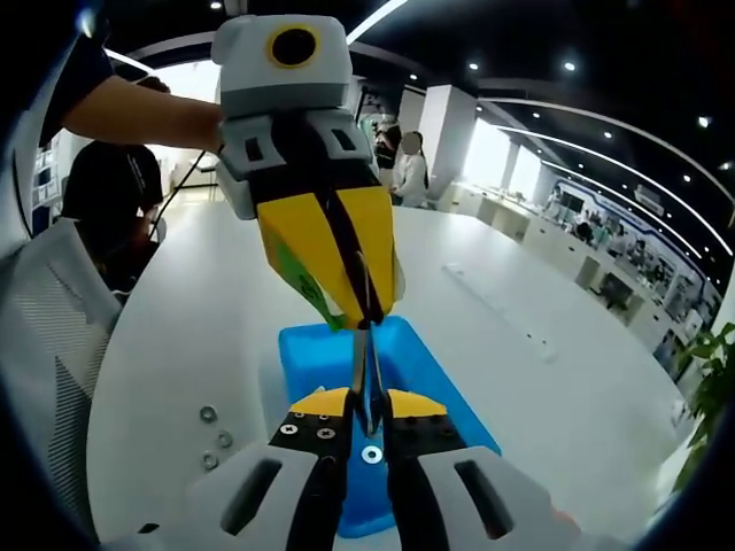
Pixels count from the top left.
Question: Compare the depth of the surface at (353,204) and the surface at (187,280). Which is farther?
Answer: The surface at (187,280).

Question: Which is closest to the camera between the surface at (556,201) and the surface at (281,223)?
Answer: The surface at (281,223).

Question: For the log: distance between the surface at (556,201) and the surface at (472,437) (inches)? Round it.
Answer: 206 in.

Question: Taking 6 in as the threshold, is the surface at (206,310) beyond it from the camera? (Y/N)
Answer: Y.

